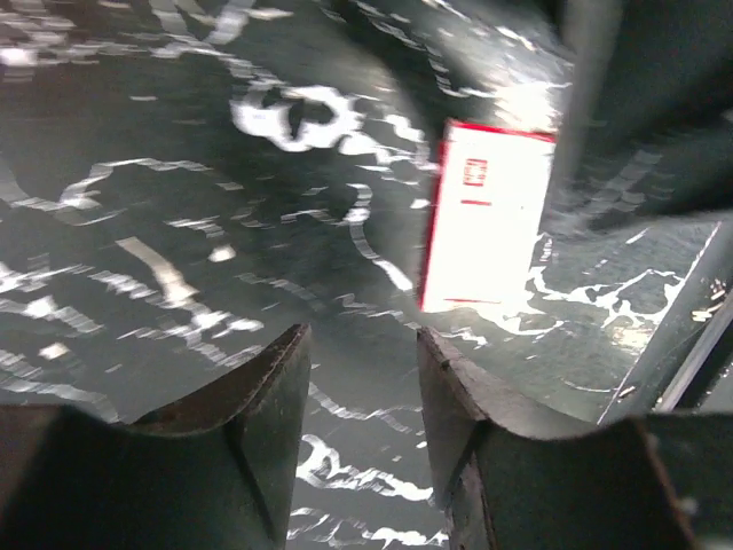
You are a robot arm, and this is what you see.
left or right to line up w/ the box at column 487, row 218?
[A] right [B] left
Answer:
[A] right
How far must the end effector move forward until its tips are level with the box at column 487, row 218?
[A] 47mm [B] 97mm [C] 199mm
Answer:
[A] 47mm
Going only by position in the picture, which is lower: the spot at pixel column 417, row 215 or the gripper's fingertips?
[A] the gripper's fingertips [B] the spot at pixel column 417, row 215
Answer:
[A] the gripper's fingertips
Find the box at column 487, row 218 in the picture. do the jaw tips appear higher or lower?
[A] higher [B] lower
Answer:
[B] lower
